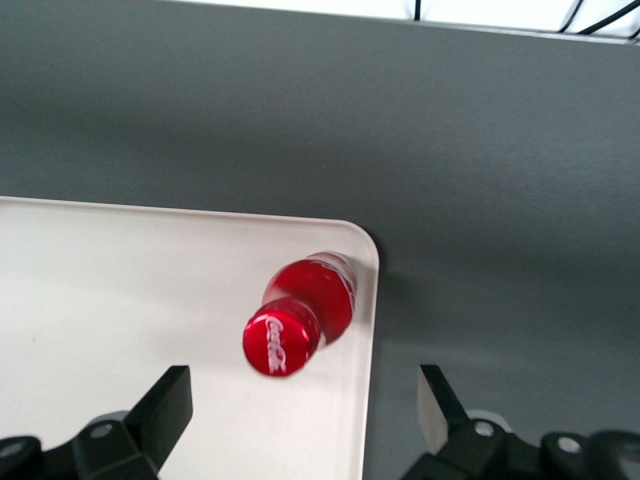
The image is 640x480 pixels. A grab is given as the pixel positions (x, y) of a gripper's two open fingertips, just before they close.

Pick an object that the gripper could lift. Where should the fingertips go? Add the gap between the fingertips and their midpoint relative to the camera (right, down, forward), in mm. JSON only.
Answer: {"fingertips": [[245, 295], [331, 360]], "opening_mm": 56, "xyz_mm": [-19, 45, 200]}

